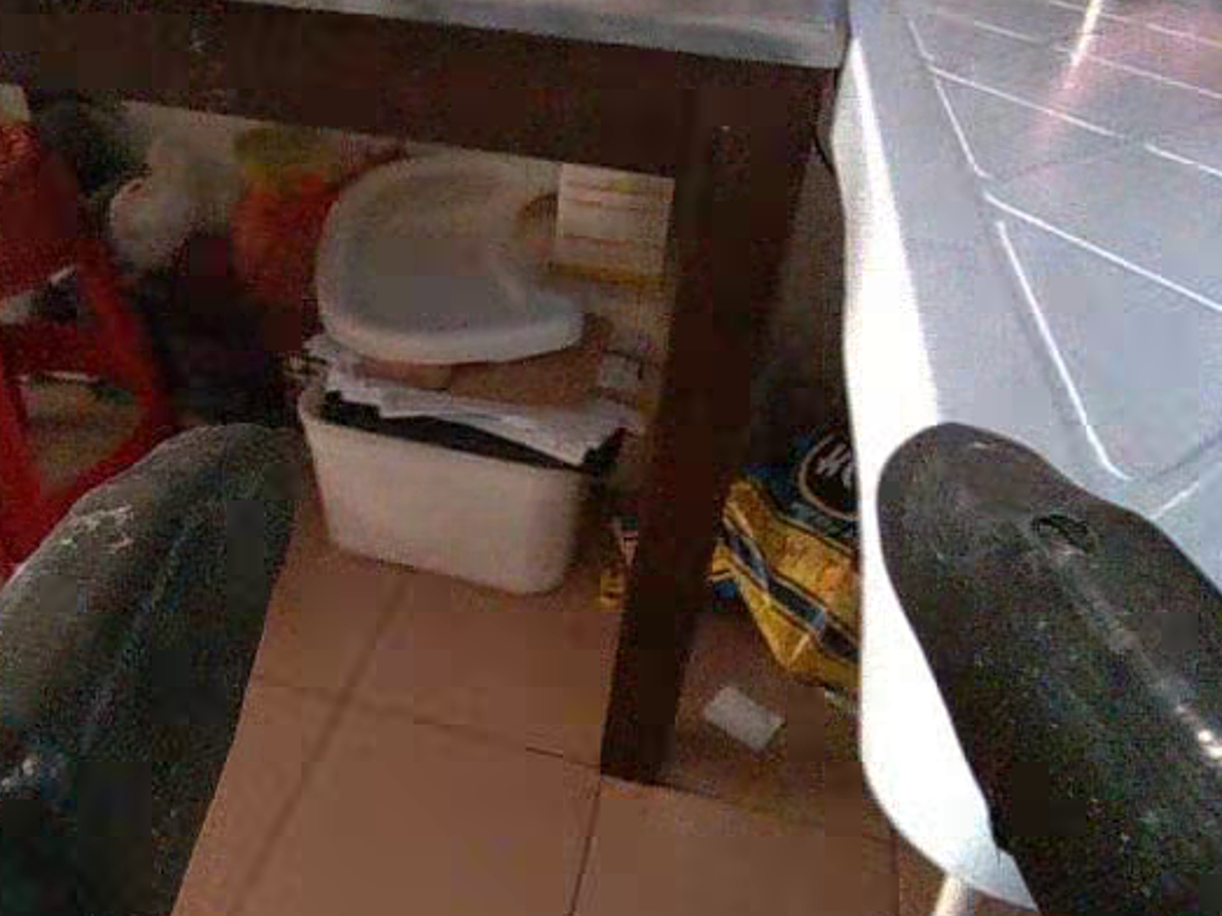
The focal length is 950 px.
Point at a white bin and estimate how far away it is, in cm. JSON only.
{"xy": [487, 519], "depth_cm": 99.5}
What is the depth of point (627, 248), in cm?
105.9
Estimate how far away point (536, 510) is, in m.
0.966
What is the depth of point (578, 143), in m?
0.543
